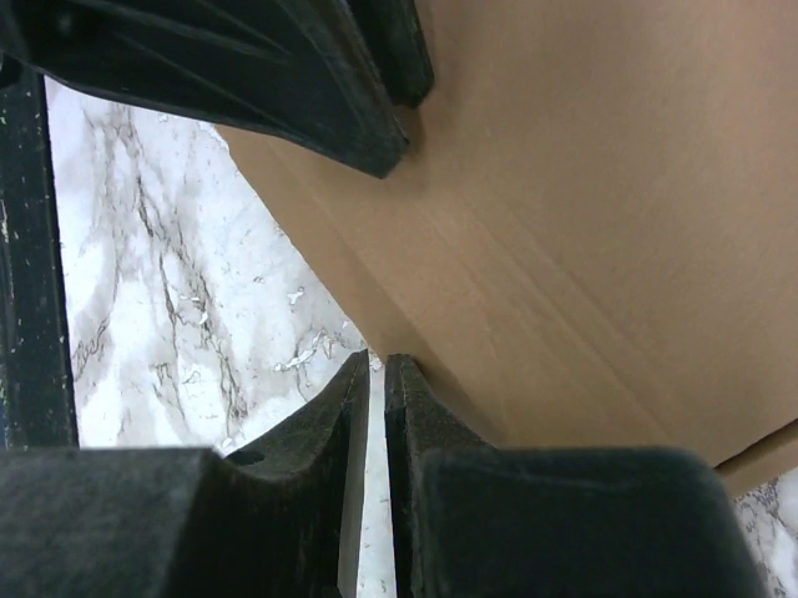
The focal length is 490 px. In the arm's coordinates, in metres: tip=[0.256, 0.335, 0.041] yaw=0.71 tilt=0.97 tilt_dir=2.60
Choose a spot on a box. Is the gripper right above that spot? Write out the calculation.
Box: pixel (577, 246)
Going straight down, the gripper lands at: (386, 359)
Gap right in the picture ≈ 0.058 m
Gap up in the picture ≈ 0.032 m
Picture right, in the arm's axes = (cos(yaw), sin(yaw)) = (cos(0.71), sin(0.71)) = (0.758, 0.652)
Picture up, in the arm's axes = (-sin(yaw), cos(yaw)) = (-0.652, 0.758)
Move = gap right × picture right + gap up × picture up = 0.058 × (0.758, 0.652) + 0.032 × (-0.652, 0.758) = (0.023, 0.062) m
New position = tip + move = (0.256, 0.335) + (0.023, 0.062) = (0.279, 0.397) m
Length of the move = √(0.023² + 0.062²) = 0.066 m
Lined up (within 0.02 m)? 0.066 ≥ 0.02, so no
